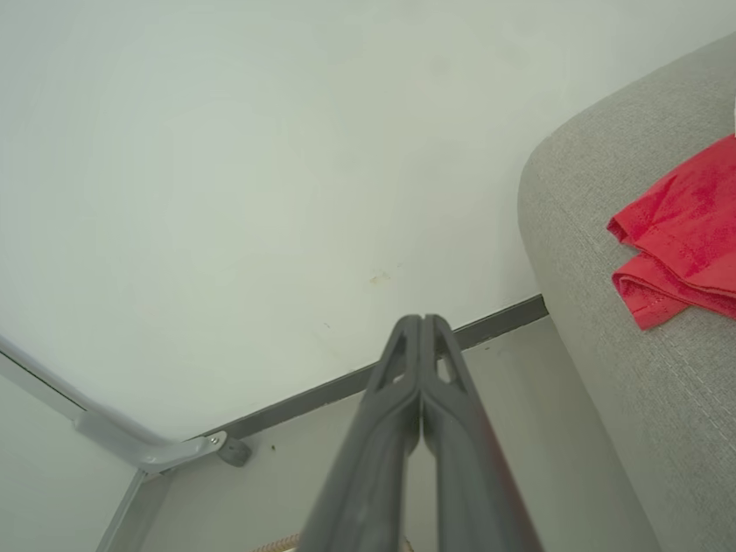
**Question:** From the camera, how far is the spot at pixel x=480, y=321? (Unit: cm)
**Answer:** 71.9cm

**Question:** What's the camera's distance to the spot at pixel x=647, y=10? (Unit: cm)
**Answer:** 45.4cm

**Question:** Judge whether the spot at pixel x=28, y=109 lies more than 50cm away from the camera.
**Answer:** yes

**Question:** What's the depth to the spot at pixel x=144, y=373? (Unit: cm)
**Answer:** 84.6cm

**Question:** Nearer to camera: the spot at pixel x=336, y=309, or the spot at pixel x=691, y=115?
**Answer:** the spot at pixel x=691, y=115

**Question:** What's the depth to the spot at pixel x=157, y=188? (Unit: cm)
**Answer:** 64.2cm

